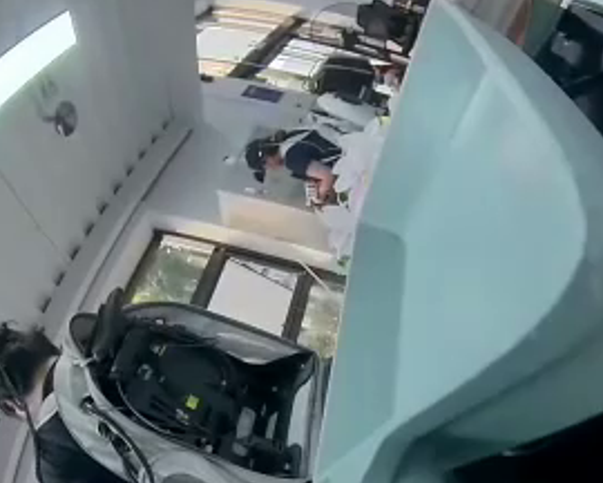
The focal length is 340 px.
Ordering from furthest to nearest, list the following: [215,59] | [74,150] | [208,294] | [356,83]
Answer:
[215,59] > [356,83] > [208,294] > [74,150]

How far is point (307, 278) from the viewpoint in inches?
126.39

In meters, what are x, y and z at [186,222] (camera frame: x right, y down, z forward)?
(-1.039, -0.198, 3.142)

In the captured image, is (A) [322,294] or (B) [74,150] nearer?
(B) [74,150]

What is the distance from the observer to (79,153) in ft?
8.308

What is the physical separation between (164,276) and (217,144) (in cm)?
151.1

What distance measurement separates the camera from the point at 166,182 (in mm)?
3373

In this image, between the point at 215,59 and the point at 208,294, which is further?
the point at 215,59

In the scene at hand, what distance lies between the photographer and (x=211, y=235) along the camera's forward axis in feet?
10.494

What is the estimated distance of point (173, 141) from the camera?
11.914 feet

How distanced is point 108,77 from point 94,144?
1.760 ft

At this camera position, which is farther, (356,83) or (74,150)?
(356,83)

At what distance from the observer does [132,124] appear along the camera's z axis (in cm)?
314.0

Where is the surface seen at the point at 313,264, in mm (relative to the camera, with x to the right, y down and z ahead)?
(110, 209, 3121)

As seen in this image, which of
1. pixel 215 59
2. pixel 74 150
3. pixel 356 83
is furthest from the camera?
pixel 215 59

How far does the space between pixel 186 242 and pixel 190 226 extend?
0.226m

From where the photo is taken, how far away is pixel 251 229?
297.2cm

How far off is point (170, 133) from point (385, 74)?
268.6cm

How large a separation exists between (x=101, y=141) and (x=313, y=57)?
3.703 m

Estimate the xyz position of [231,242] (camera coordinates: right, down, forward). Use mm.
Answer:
(-650, -1, 3213)

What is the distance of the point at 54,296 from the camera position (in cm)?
246.5

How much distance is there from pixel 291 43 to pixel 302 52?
295mm

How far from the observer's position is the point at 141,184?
3.226 metres
